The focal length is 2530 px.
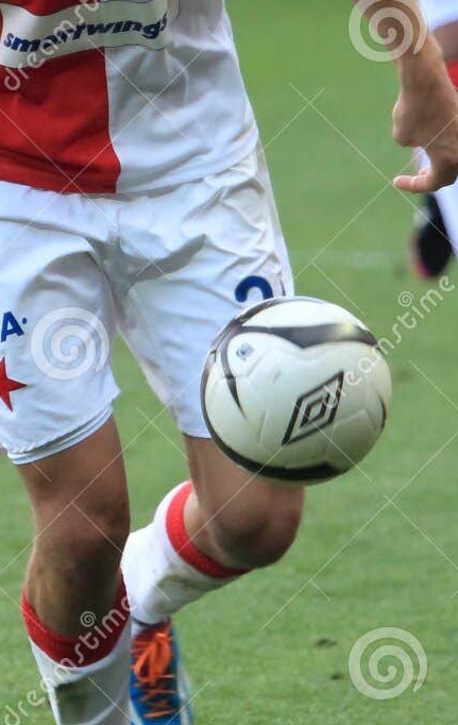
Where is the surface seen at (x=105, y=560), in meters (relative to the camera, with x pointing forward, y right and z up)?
(3.79, -0.18, -0.29)

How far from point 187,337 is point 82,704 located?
582mm

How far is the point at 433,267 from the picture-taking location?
25.7ft

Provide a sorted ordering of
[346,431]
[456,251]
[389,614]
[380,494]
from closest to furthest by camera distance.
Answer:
[346,431], [389,614], [380,494], [456,251]

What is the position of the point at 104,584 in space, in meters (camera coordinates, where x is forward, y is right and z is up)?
(3.84, -0.19, -0.33)

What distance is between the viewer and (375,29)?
419 centimetres

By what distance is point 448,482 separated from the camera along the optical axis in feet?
20.3

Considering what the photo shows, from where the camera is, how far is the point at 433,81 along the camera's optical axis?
3.96 metres

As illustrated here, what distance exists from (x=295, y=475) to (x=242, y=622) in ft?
4.91

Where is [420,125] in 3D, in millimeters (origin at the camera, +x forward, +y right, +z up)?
(3975, 302, 372)

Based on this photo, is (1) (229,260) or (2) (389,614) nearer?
(1) (229,260)

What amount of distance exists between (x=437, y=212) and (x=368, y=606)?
2761 mm

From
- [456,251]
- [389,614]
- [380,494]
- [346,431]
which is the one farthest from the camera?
[456,251]

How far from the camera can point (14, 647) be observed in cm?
493

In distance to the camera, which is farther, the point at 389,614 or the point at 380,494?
the point at 380,494

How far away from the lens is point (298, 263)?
27.8 feet

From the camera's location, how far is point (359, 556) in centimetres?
559

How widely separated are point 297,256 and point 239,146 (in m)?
4.58

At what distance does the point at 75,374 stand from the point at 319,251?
501 cm

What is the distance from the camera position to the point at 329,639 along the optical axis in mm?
4998

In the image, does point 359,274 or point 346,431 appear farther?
point 359,274

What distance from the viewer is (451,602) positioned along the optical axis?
5222mm

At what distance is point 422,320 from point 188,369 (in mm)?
4156
